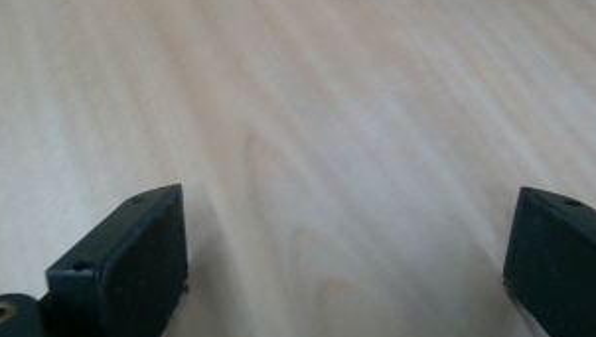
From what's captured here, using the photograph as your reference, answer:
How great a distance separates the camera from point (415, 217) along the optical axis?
0.110 m

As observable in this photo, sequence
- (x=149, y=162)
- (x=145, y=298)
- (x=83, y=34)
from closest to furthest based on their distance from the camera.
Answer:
(x=145, y=298), (x=149, y=162), (x=83, y=34)

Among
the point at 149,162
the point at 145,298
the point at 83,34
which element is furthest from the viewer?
the point at 83,34

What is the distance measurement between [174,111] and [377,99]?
6.0cm

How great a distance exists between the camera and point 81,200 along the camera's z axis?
4.44 inches

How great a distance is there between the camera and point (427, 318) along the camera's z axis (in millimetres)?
98

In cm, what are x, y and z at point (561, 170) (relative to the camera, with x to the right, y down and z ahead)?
(7.3, 0.1, 11.7)

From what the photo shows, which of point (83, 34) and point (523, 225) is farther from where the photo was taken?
point (83, 34)

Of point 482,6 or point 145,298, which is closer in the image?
point 145,298

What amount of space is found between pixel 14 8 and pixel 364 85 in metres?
0.121

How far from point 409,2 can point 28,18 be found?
129mm

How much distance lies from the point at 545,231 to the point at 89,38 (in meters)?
0.141

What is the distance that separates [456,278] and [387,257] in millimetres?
17

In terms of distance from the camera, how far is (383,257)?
0.344 feet

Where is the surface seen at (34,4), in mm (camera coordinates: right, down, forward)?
(-90, -56, 150)

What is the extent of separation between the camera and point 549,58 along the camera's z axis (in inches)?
5.46

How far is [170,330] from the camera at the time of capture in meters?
0.097

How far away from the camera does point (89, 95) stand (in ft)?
0.427

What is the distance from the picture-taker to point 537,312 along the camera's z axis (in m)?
0.083

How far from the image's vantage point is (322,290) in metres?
0.101

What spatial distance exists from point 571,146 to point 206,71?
110 mm

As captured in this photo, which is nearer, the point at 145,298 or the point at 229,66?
the point at 145,298

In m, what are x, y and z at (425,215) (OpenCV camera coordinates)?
(0.033, 0.012, 0.110)
